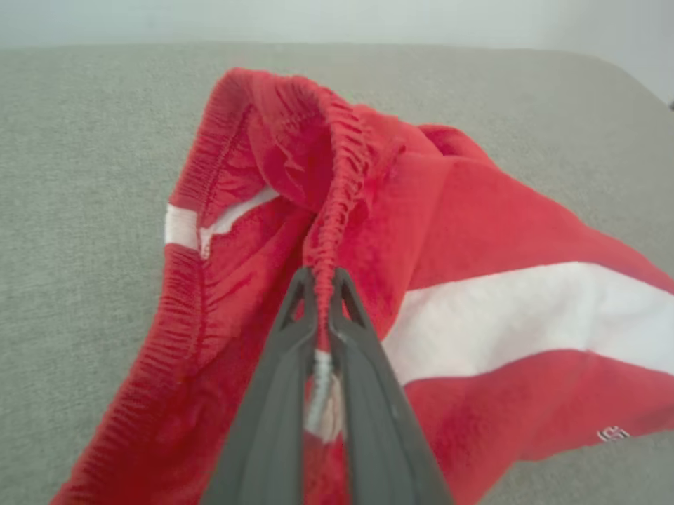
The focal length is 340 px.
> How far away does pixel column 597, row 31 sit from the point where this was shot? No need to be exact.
66 cm.
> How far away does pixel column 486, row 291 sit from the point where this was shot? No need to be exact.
14 cm.
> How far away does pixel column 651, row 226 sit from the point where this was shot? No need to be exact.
28 cm.
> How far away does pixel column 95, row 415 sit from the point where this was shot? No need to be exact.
11 cm.
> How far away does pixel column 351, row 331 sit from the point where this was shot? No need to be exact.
8 cm.
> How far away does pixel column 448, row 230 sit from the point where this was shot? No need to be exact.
15 cm.
